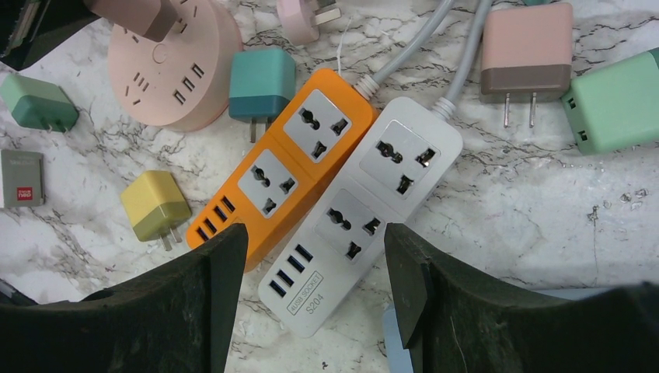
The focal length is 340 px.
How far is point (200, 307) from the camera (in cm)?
9.4
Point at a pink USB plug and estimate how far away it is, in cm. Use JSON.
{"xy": [303, 23], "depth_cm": 20.7}
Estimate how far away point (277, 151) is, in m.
0.215
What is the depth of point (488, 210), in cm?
20.2
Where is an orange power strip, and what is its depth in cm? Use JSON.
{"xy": [273, 188], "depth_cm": 21.7}
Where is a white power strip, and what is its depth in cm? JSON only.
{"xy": [408, 149], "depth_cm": 18.7}
